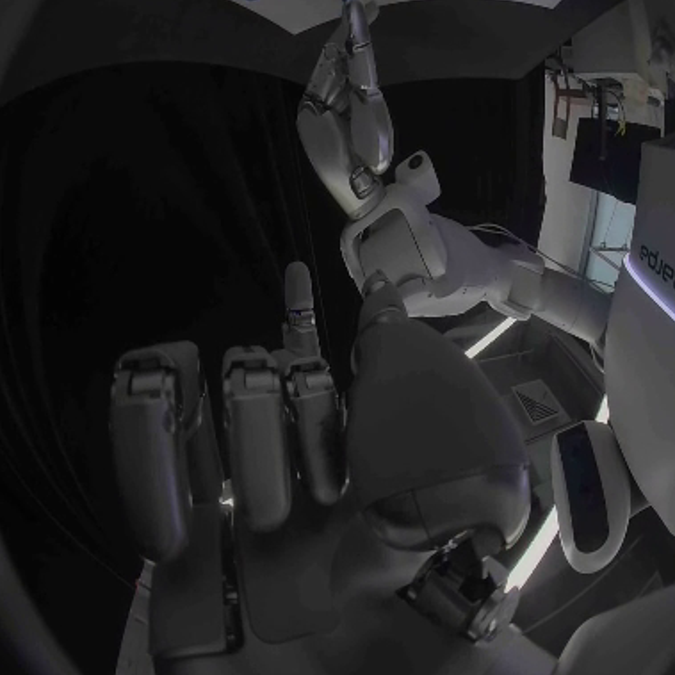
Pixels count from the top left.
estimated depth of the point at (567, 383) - 2.1 m
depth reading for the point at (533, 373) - 2.4 m
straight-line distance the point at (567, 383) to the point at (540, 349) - 0.5 m
